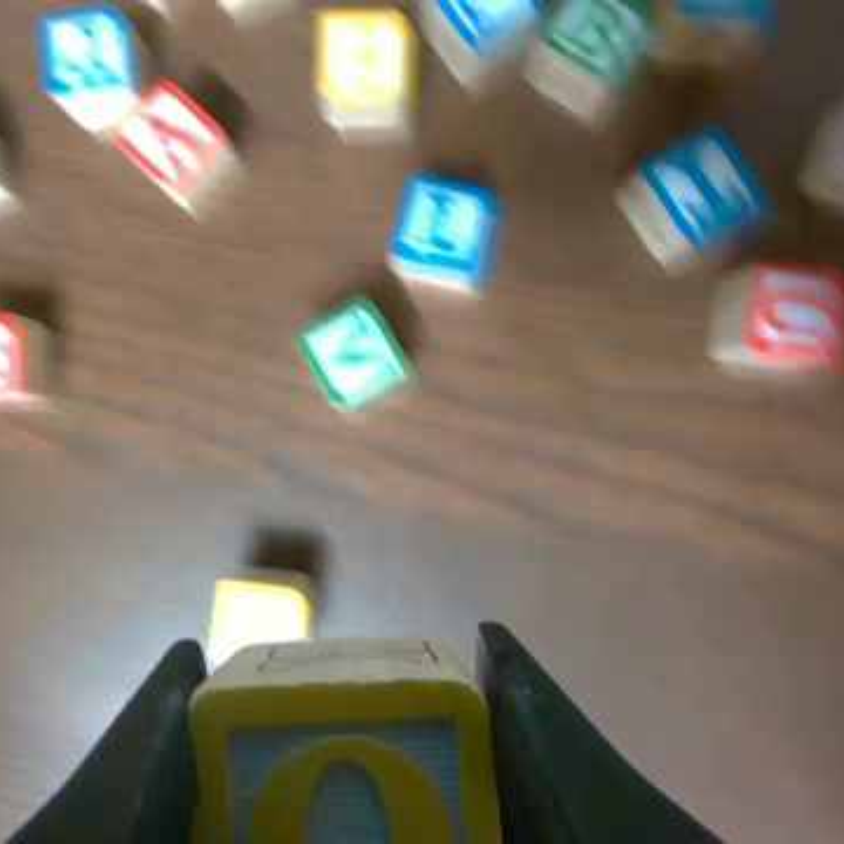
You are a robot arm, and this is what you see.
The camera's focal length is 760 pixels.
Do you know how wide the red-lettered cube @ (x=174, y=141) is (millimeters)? 40
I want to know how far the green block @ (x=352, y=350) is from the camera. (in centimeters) 26.5
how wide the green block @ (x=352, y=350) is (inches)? 1.2
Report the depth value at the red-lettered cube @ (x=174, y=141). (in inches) 10.7
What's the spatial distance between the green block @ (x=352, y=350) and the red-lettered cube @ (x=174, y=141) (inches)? 3.9
